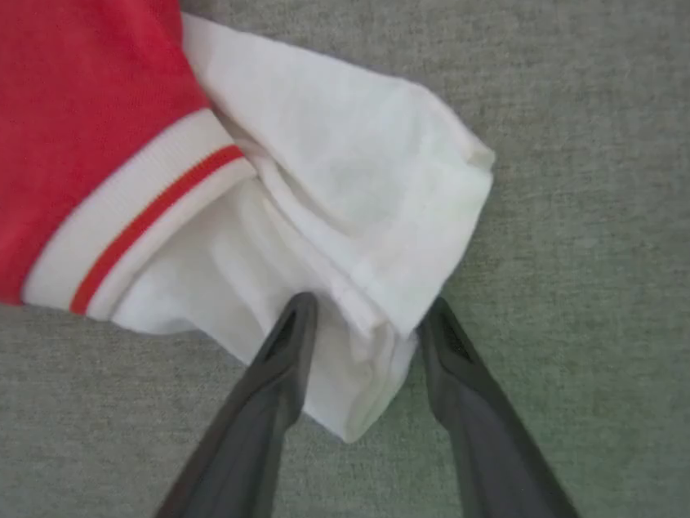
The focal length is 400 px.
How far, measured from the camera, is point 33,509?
0.409 feet

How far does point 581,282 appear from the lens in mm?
92

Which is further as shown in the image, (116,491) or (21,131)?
(116,491)

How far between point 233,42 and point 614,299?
0.354 feet

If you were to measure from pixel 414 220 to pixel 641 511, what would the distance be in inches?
3.63

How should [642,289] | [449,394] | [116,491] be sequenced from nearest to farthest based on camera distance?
[449,394] < [642,289] < [116,491]

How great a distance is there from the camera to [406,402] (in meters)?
0.10

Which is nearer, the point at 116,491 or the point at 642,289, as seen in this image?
the point at 642,289

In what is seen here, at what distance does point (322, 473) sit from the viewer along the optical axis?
10.9cm

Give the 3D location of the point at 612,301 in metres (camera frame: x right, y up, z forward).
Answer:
(0.062, -0.010, 0.090)

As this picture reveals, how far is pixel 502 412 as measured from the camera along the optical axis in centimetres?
6.2

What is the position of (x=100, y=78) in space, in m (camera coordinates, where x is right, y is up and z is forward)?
(-0.052, 0.038, 0.086)

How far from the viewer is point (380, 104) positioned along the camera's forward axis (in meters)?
0.09

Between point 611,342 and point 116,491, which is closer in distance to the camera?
point 611,342

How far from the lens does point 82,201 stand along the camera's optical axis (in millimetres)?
84

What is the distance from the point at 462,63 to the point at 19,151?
0.10 m

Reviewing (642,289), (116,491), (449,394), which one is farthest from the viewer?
(116,491)

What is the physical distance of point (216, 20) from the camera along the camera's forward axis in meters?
0.10

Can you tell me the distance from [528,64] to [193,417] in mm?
125

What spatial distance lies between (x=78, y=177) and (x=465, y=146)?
0.264 ft

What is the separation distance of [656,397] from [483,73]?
88 millimetres

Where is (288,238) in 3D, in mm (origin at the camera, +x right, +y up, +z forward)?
(-13, 5, 91)

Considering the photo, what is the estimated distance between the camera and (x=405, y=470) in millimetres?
105
